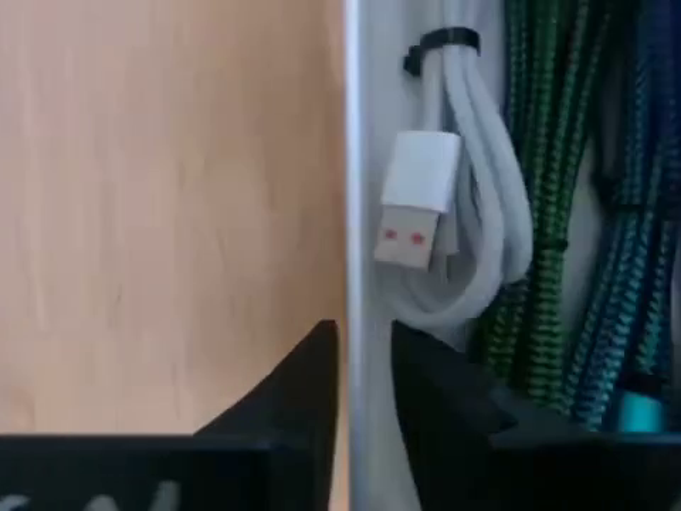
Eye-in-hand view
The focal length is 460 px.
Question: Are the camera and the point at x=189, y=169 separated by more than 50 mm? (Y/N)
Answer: Y

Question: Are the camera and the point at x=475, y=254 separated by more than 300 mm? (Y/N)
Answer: N

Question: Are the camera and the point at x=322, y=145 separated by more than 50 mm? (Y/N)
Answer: Y

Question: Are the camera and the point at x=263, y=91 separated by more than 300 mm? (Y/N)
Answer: N

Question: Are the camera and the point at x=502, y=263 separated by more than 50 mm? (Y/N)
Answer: Y

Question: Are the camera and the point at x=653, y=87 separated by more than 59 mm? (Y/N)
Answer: Y

